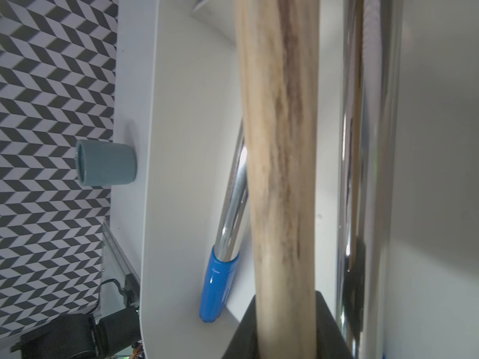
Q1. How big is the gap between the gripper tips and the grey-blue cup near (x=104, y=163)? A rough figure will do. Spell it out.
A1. thirty-eight centimetres

